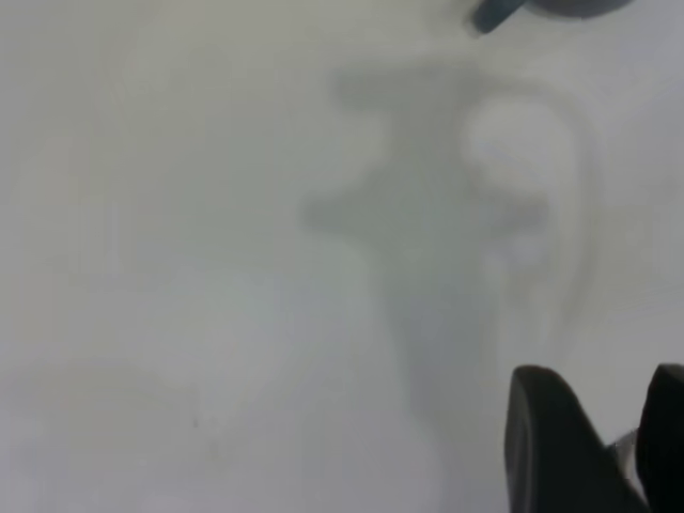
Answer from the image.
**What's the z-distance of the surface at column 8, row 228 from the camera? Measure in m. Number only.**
0.501

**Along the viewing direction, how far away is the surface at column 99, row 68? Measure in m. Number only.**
0.466

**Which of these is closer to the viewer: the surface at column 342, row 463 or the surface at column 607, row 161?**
surface at column 607, row 161

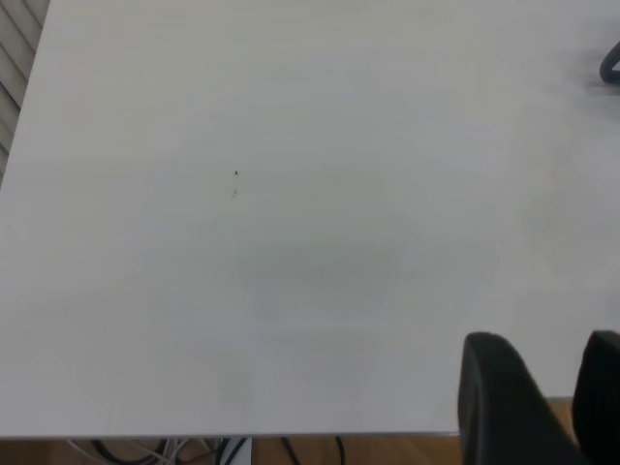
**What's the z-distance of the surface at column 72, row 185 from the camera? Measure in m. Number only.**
0.538

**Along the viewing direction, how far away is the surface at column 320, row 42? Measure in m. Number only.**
0.610

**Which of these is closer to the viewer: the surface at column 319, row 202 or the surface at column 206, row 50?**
surface at column 319, row 202

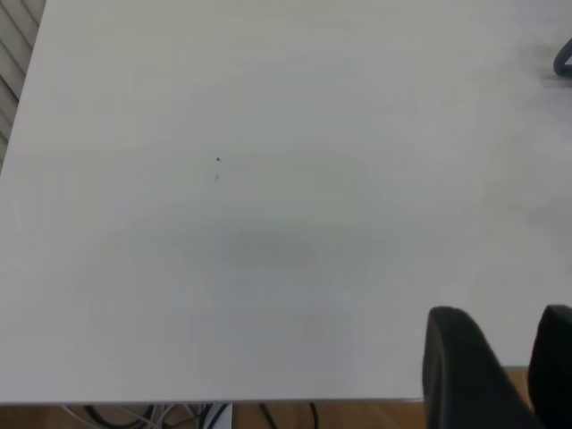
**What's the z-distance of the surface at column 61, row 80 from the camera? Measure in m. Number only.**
0.588

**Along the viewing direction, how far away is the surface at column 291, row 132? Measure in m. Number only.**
0.553

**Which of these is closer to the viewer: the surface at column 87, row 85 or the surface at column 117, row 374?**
surface at column 117, row 374

